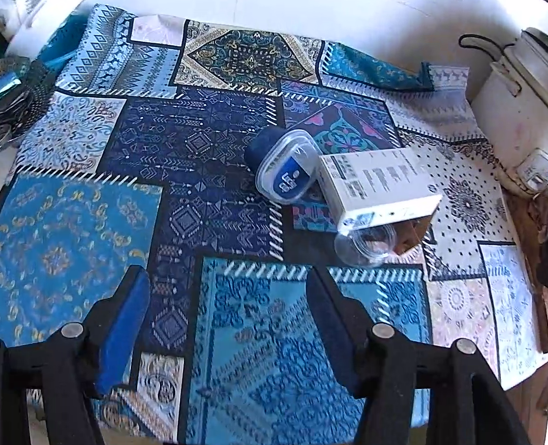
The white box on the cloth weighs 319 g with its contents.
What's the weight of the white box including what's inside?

The white box weighs 319 g with its contents.

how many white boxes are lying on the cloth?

Just one.

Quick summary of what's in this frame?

Two black gripper jaws reach over a blue patchwork-patterned cloth holding a small tub with a blue label, a white box and a clear round plastic piece.

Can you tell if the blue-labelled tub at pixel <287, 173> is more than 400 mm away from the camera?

no

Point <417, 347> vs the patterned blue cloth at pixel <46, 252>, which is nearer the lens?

point <417, 347>

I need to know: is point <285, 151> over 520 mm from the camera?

no

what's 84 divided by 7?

84 divided by 7 is 12.

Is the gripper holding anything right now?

No, it's empty.

